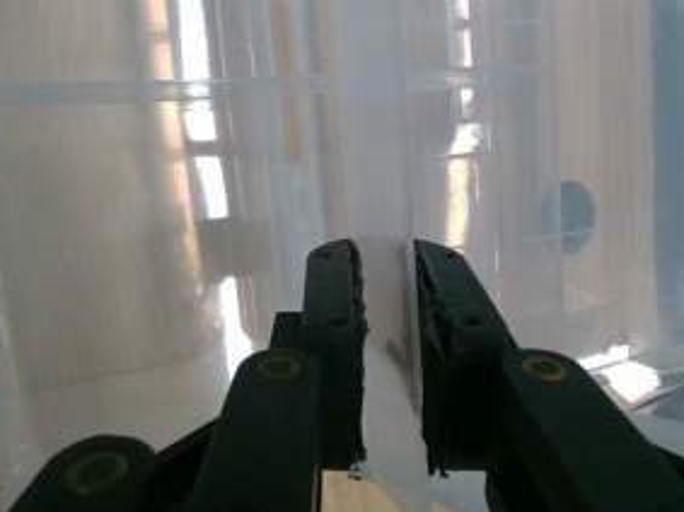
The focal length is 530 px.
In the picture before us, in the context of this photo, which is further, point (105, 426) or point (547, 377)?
point (105, 426)

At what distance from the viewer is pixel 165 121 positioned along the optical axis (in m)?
0.254

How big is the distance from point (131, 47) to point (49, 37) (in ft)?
0.114

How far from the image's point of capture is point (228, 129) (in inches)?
10.48

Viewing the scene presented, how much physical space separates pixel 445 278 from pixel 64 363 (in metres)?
0.220

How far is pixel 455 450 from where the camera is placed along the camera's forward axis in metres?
0.081

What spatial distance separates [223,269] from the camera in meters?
0.272

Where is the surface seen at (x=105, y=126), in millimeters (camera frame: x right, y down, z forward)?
(-111, -61, 245)

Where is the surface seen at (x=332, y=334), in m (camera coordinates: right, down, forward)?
(-0.001, 0.012, 0.079)

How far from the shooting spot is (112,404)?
25.6 cm

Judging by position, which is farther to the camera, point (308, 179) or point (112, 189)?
point (308, 179)

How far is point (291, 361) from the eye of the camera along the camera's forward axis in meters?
0.073

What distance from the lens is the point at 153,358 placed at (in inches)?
10.32

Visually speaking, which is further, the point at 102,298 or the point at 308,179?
the point at 308,179

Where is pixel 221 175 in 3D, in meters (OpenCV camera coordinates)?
(-0.062, -0.041, 0.267)

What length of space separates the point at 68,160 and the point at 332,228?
0.443ft

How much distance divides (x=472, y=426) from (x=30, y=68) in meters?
0.246

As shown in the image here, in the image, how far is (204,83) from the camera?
0.260 metres

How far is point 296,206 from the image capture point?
28.4 centimetres

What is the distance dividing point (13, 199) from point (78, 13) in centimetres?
9.0

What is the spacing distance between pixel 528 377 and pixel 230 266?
0.220 m
